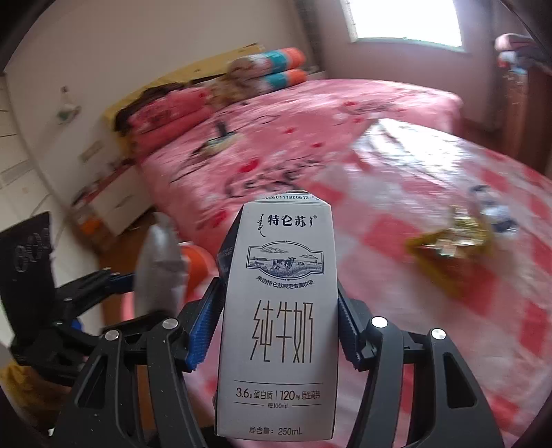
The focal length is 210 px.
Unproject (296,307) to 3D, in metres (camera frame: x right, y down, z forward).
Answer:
(0.008, 0.036, 0.091)

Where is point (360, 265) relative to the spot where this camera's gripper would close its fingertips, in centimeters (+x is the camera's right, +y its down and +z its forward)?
(8.1, 0.0, 7.1)

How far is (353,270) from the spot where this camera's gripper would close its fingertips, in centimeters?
10.2

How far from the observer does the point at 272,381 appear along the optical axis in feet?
0.234

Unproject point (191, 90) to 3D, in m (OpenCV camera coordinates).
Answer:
(-0.654, -1.041, 1.259)

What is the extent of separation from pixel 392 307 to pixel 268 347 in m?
0.136

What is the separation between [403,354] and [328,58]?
10.370ft

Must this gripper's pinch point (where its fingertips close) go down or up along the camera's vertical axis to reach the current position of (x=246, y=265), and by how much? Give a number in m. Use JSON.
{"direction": "up", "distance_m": 0.019}

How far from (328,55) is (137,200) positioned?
9.269 feet

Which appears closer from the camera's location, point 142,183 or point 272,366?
point 272,366

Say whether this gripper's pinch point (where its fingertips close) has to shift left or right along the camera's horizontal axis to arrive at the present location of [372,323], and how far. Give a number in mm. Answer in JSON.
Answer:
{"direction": "right", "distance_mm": 36}

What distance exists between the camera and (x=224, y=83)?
5.084 feet

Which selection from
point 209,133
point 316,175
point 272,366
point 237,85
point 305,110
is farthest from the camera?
point 237,85

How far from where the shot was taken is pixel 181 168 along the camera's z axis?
0.812 metres

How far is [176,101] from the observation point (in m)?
1.191

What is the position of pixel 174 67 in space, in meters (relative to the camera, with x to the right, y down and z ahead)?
(-1.017, -1.567, 1.438)

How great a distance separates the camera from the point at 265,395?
6.7cm

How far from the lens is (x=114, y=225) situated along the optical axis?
54.22 inches

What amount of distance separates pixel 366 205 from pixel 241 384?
0.239 meters

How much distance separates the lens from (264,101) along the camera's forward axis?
1.301 meters

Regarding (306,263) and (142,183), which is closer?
(306,263)

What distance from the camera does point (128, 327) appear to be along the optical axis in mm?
97

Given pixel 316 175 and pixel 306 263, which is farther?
pixel 316 175

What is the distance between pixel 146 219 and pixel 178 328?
1.812 metres

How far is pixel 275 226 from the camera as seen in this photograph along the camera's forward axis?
4.53 inches

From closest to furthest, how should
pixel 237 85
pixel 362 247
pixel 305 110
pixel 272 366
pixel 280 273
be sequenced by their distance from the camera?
1. pixel 272 366
2. pixel 280 273
3. pixel 362 247
4. pixel 305 110
5. pixel 237 85

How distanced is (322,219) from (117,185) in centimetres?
176.6
